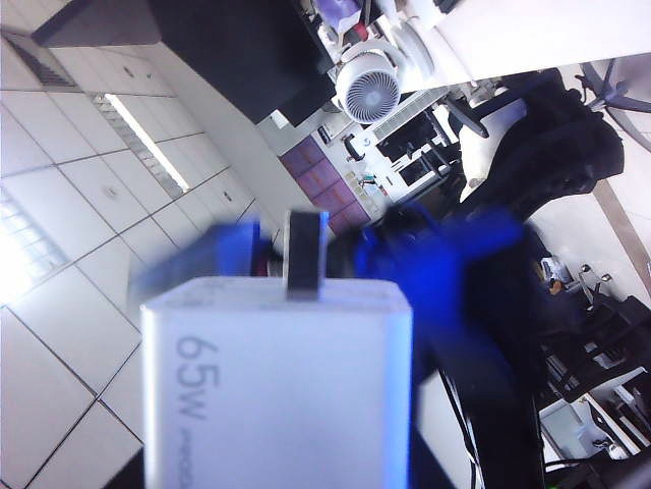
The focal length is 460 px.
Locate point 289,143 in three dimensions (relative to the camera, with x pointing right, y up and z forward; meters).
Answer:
(-0.490, 1.164, 5.398)

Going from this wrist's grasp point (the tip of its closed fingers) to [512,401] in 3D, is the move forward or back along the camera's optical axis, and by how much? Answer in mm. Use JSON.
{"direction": "forward", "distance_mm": 207}

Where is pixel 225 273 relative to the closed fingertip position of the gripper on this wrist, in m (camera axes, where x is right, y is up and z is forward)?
(-0.033, 0.025, 0.087)

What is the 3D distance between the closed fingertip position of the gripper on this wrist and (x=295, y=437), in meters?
0.018

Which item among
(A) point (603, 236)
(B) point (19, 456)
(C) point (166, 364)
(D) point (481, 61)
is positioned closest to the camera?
(C) point (166, 364)

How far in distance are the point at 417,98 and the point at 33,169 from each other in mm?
2606

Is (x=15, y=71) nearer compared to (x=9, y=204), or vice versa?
(x=9, y=204)

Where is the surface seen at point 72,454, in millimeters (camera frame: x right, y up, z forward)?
(-1075, -880, 1927)

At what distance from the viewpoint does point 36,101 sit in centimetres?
303.9

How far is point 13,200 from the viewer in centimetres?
241.8

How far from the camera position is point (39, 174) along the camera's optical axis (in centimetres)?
269.2

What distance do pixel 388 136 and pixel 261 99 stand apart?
7.926 ft

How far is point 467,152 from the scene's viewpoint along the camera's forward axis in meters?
1.823

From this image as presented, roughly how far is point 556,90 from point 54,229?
2544 millimetres

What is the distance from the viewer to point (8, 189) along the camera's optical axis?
2418 millimetres

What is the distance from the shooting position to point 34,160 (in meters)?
2.722

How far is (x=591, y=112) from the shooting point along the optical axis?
1.649 m

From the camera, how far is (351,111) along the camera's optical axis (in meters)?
1.482

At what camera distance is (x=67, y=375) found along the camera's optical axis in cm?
211.7

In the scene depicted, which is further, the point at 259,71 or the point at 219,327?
the point at 259,71

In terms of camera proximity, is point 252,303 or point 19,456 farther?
point 19,456

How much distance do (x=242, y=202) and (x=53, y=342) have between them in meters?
3.299

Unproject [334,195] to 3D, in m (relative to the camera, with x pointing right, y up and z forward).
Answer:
(0.033, 0.572, 5.527)

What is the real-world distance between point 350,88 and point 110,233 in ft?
7.121

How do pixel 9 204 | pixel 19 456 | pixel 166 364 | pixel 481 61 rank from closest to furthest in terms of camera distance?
pixel 166 364, pixel 481 61, pixel 19 456, pixel 9 204

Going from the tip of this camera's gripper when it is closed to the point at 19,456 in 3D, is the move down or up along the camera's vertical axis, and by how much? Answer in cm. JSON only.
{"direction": "down", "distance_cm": 77.0}

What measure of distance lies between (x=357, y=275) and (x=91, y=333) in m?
2.537
